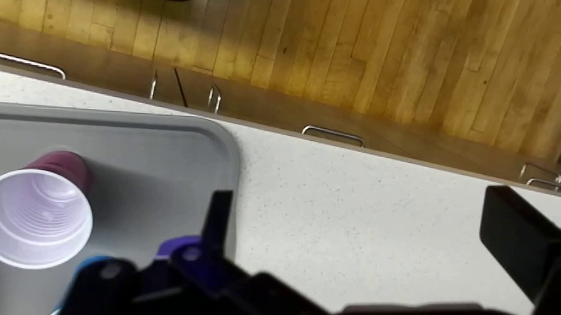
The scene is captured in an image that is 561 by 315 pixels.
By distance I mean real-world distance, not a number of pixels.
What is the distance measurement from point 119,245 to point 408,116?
121.6 centimetres

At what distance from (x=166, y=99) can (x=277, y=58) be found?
2.328 ft

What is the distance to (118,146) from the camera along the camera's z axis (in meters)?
0.51

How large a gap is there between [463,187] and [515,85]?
3.885 feet

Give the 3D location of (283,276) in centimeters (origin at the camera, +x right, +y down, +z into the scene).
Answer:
(0.3, 15.9, 61.1)

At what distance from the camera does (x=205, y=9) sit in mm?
1294

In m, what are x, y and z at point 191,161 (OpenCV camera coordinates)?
(-0.104, 0.004, 0.531)

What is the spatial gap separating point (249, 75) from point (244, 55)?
0.206ft

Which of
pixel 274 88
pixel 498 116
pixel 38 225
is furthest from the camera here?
pixel 498 116

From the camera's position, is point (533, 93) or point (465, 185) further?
point (533, 93)

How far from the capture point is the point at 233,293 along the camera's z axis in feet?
0.30

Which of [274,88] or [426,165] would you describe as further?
[274,88]

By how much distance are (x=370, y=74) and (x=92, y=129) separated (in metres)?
1.13

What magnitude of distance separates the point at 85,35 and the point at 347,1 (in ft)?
2.50

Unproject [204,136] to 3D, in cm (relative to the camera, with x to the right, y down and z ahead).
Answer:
(-8.7, -2.5, 52.5)

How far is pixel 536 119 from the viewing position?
5.565 ft

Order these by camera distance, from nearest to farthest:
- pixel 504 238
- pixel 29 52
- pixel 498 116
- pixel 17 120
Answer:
pixel 504 238 < pixel 17 120 < pixel 29 52 < pixel 498 116

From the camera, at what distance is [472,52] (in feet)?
5.08

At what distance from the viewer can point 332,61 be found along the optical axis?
4.702 feet

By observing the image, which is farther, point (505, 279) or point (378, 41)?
point (378, 41)

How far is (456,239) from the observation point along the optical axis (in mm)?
665

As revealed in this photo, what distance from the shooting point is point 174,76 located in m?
1.05

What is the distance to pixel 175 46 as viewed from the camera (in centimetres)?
130.5
